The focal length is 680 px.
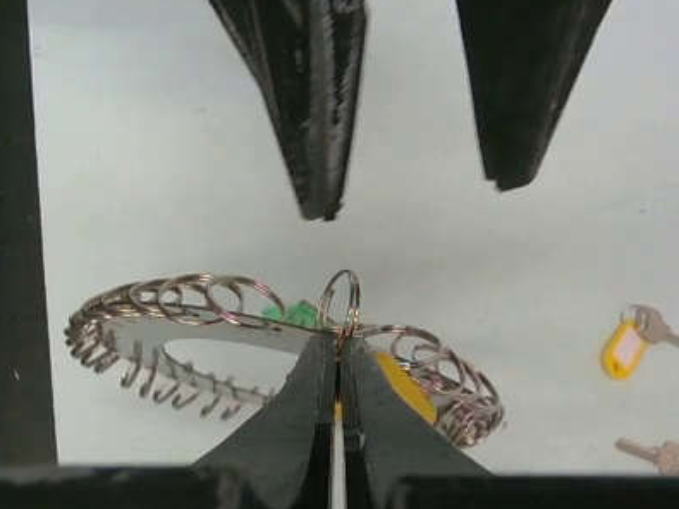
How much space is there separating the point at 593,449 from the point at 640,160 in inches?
8.66

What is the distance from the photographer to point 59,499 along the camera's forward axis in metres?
0.03

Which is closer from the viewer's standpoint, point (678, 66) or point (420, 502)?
point (420, 502)

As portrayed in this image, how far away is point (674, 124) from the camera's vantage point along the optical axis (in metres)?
0.52

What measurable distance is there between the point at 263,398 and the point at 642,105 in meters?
0.37

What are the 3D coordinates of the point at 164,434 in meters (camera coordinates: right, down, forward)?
(-0.092, 0.094, 0.350)

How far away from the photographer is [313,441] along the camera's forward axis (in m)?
0.09

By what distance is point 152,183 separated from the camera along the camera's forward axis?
0.40 metres

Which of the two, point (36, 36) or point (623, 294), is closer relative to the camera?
point (36, 36)

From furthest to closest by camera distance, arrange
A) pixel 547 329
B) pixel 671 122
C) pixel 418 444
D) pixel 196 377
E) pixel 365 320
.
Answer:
pixel 671 122, pixel 547 329, pixel 365 320, pixel 196 377, pixel 418 444

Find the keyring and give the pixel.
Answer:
(184, 312)

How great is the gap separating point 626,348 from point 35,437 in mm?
356

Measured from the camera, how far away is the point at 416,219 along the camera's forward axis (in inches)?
16.98

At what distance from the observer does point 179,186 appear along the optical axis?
39.8cm

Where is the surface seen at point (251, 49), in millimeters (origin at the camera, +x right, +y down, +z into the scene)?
(-17, -39, 130)

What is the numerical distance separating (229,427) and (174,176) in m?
0.15

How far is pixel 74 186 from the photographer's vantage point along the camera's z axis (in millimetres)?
383

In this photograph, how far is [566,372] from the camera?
42.2 centimetres
